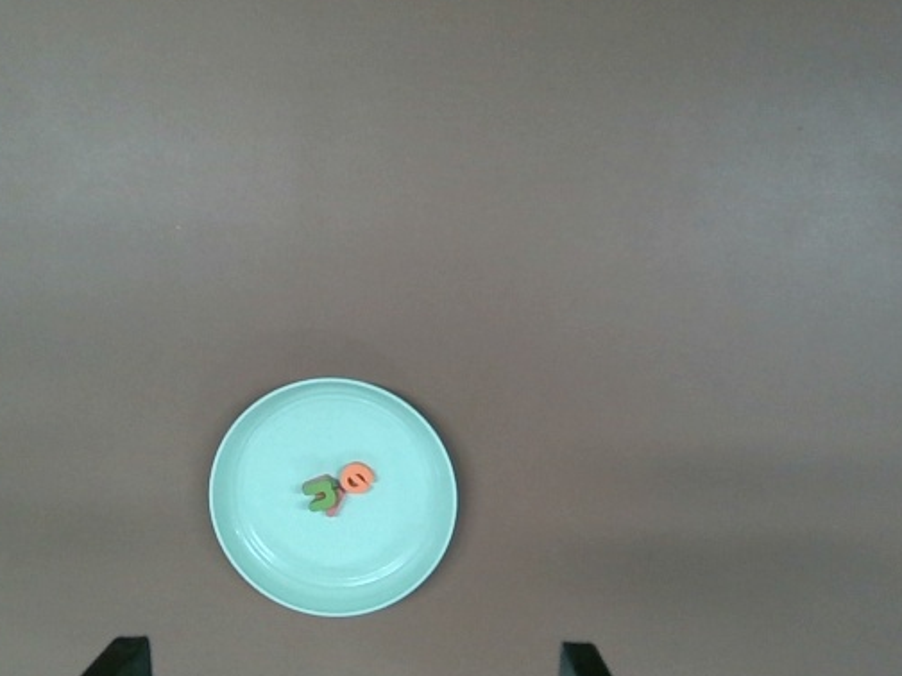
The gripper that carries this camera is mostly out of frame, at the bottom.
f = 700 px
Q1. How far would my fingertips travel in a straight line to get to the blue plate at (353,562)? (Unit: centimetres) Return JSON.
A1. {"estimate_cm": 43.0}

